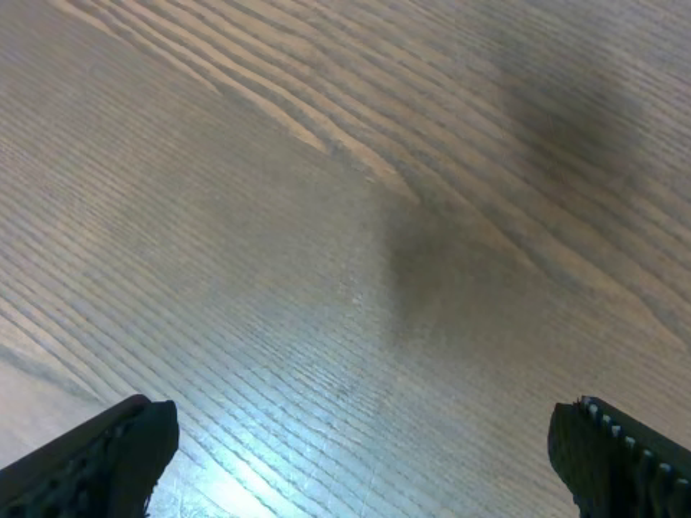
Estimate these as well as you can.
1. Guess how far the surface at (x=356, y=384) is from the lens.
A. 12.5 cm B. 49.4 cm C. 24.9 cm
C
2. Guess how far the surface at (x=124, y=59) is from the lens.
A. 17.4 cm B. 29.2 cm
B
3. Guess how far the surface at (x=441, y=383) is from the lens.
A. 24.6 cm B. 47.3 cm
A
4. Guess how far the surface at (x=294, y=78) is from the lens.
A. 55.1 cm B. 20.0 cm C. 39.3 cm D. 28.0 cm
D
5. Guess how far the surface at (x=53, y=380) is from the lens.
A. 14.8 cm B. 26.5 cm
B
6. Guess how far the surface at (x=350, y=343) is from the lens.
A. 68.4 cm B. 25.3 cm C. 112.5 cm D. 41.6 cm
B
